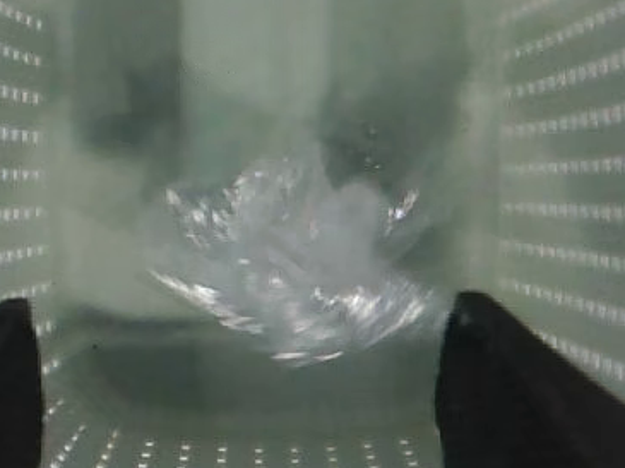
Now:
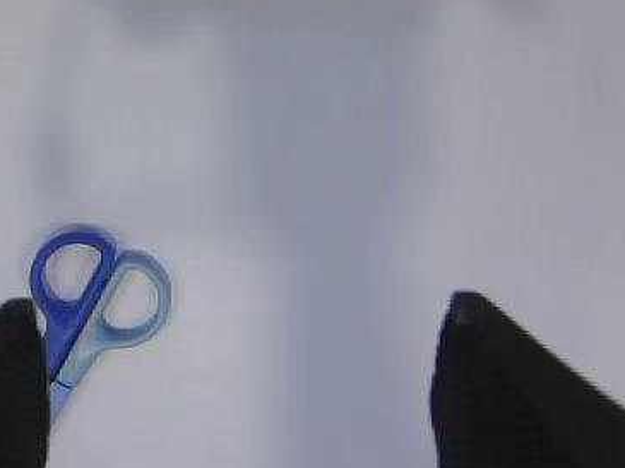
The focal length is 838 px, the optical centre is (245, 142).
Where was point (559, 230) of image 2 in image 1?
out of view
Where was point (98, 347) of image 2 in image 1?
out of view
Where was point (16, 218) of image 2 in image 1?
out of view
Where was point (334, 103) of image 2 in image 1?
out of view
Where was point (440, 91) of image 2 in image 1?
out of view
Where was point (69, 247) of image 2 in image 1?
out of view
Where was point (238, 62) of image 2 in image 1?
out of view
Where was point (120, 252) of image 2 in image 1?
out of view
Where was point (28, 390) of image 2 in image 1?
on the gripper
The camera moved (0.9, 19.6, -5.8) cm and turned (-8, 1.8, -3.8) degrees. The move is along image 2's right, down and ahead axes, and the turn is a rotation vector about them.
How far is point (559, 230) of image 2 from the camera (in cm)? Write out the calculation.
In image 1: out of view, so can't triangulate
Estimated depth ≈ 32.0 cm
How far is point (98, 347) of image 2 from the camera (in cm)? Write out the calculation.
In image 1: out of view, so can't triangulate
Estimated depth ≈ 31.6 cm
